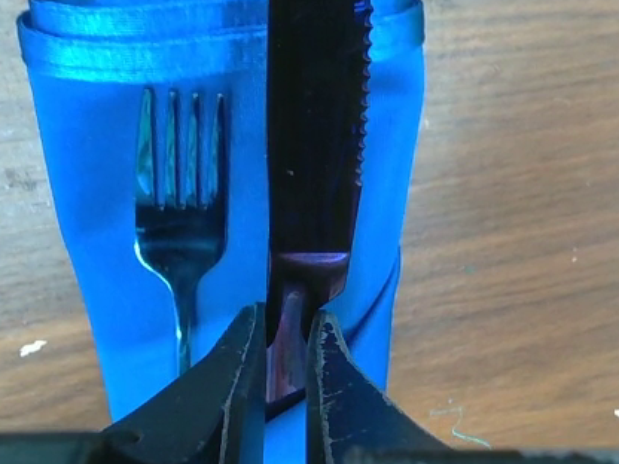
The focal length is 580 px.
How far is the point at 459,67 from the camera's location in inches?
6.22

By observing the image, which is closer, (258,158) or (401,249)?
(258,158)

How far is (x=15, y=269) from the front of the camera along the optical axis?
0.547ft

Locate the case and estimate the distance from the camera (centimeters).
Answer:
(225, 17), 11.3 centimeters

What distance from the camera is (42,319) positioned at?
174mm

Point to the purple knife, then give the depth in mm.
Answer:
[319,91], 101 mm

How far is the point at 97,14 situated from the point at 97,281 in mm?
65

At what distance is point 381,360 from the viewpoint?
0.183 meters

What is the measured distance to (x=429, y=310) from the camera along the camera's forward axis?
19.1cm

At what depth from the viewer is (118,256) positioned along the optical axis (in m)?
0.140

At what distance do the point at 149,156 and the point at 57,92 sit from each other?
0.87 inches

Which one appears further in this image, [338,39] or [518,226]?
[518,226]

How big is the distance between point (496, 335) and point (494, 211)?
4.7cm

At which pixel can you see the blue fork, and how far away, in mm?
(179, 189), 131 mm

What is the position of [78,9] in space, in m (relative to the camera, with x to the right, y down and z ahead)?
(-0.044, -0.042, 0.110)

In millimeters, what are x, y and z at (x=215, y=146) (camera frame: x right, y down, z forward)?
(-20, -19, 126)

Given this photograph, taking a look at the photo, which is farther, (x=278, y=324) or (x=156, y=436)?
(x=278, y=324)

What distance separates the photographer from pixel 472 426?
8.49 inches

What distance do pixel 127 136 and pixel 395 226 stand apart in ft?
0.239

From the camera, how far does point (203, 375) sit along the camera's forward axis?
10.0cm
